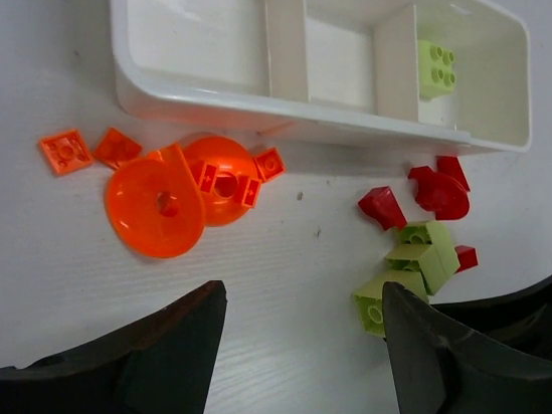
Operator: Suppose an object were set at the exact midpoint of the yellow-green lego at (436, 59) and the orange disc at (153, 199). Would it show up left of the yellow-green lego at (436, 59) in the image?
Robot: Yes.
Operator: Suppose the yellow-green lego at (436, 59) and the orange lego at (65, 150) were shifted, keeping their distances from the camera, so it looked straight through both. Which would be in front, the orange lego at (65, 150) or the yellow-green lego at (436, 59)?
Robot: The orange lego.
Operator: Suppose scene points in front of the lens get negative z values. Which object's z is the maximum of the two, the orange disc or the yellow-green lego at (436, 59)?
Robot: The orange disc.
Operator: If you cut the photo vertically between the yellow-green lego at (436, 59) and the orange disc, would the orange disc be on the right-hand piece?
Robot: No.
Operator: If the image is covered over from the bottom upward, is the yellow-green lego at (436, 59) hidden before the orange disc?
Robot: No.
